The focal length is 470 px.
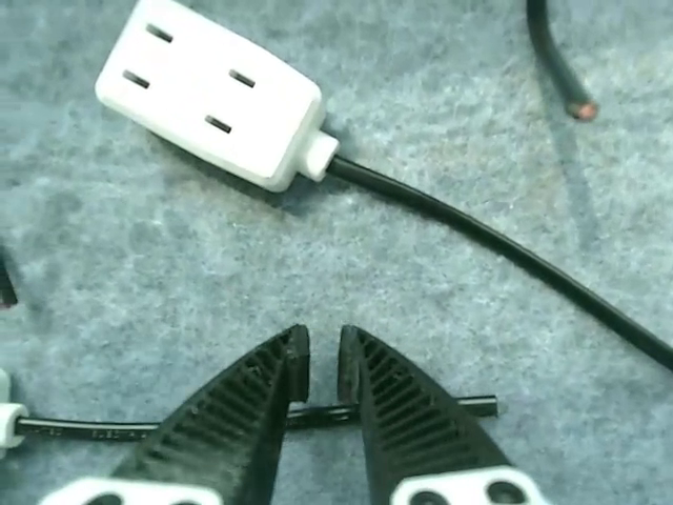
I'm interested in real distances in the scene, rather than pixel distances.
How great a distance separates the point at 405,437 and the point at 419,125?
8.0cm

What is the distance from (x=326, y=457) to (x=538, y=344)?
65 mm

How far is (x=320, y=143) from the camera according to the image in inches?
4.67

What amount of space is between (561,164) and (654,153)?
0.077 ft

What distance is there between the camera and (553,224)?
12.5 cm

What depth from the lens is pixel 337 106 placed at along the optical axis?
0.424 feet

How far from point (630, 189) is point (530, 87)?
3.7cm

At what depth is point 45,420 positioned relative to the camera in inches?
5.19

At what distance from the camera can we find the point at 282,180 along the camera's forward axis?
11.6cm

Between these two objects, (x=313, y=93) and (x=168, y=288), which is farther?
(x=168, y=288)

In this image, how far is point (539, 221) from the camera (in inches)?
4.91

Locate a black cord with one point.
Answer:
[475,406]

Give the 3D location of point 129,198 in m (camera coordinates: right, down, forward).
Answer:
(-0.062, -0.015, 0.135)

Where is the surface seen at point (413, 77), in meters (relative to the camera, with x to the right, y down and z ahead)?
(0.018, -0.047, 0.128)

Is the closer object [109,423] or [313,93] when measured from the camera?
[313,93]

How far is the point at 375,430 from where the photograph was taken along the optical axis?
0.089 meters

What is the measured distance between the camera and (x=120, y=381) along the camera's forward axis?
0.135 m
